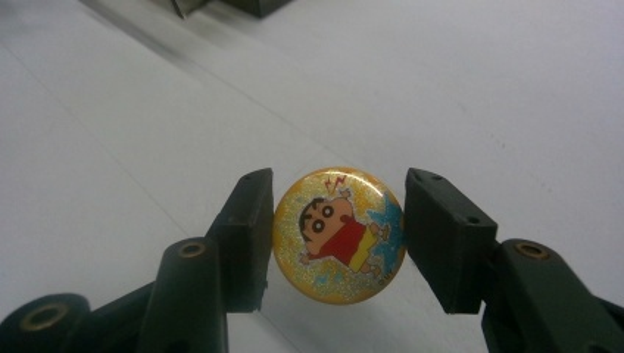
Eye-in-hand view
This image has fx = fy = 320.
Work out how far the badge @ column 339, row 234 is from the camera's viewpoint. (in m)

The badge @ column 339, row 234 is at a depth of 0.085 meters.

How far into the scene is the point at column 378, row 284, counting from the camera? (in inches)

The distance between the lens and the point at column 378, row 284 is 3.3 inches.

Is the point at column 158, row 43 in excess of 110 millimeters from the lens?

yep

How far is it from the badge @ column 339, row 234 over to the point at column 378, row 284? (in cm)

The estimated distance from the point at column 378, row 284 to the badge @ column 339, row 234 is 1.7 centimeters.

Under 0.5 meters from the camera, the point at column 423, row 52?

yep

